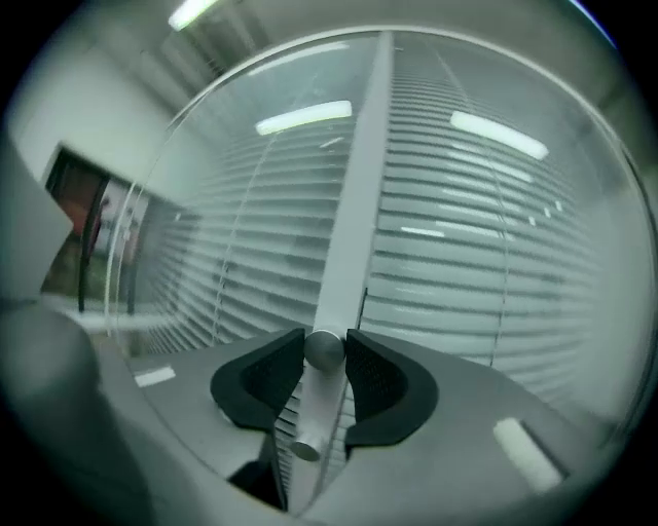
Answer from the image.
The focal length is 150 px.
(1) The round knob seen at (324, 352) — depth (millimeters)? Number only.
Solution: 113
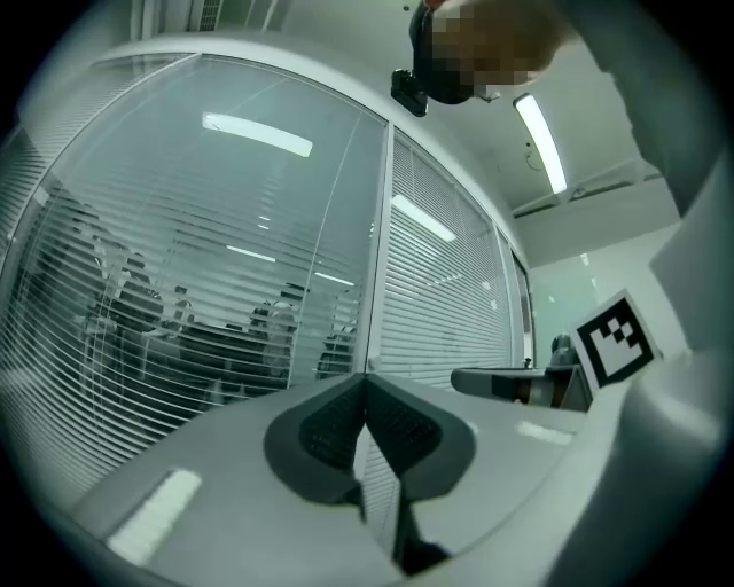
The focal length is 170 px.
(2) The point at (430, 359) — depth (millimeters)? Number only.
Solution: 499
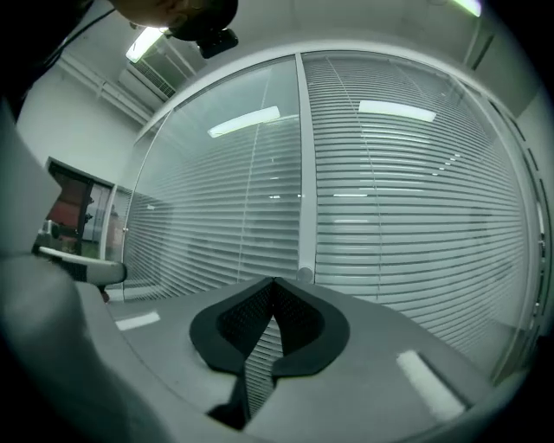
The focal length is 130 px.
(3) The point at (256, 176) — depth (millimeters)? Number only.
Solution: 371
